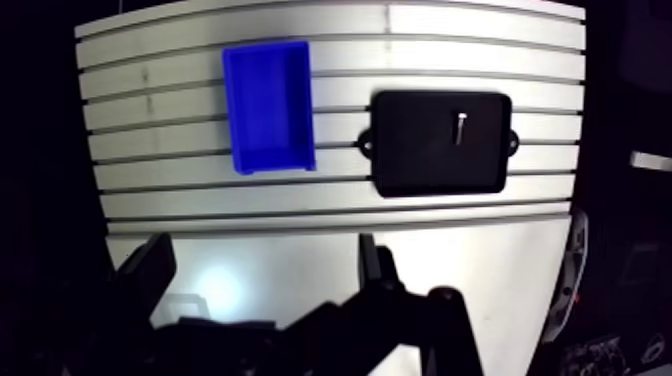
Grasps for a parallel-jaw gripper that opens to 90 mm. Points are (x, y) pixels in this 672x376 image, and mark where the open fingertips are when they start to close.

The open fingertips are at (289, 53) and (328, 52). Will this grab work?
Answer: No

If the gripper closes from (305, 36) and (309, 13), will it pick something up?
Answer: No

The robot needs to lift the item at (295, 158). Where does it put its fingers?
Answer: [[219, 122], [257, 120]]

